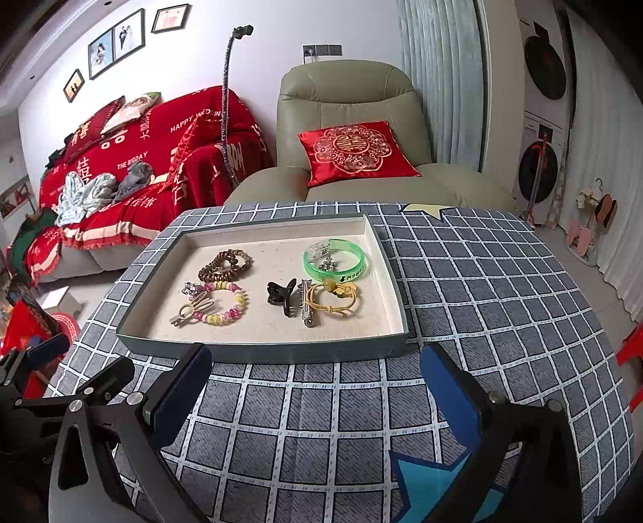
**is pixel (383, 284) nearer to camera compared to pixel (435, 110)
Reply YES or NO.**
YES

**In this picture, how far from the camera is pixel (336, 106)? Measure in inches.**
Approx. 39.9 inches

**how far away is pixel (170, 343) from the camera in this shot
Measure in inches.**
Approx. 7.5 inches

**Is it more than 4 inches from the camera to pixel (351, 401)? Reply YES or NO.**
YES

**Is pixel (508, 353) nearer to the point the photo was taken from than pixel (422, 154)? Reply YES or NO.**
YES

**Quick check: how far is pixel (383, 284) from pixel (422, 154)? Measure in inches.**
Approx. 43.6 inches

